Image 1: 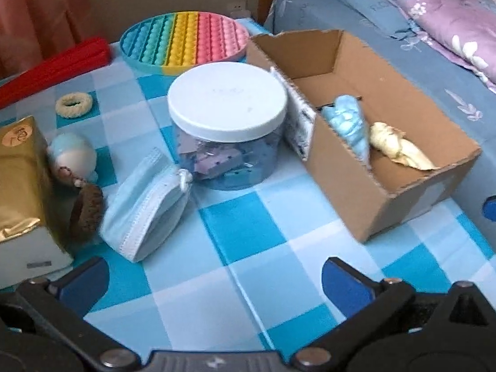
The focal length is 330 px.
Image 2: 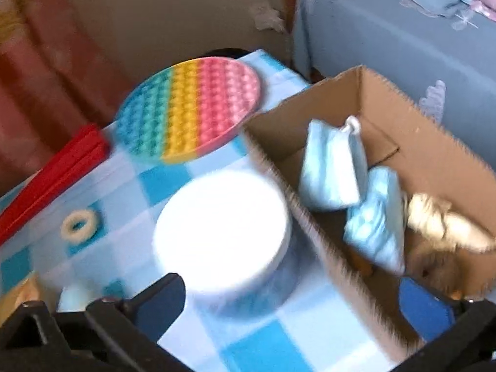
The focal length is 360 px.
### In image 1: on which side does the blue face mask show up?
left

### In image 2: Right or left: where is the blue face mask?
right

